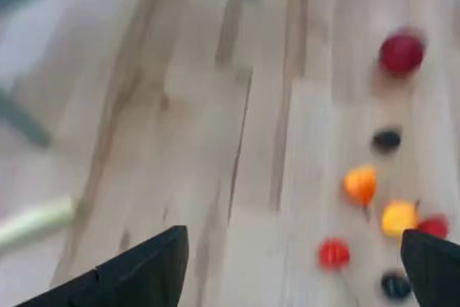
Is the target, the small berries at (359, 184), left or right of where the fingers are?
right

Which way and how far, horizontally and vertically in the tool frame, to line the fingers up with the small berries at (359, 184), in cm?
right 7.2, down 4.9

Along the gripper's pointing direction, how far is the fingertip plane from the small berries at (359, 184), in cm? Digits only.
18.4

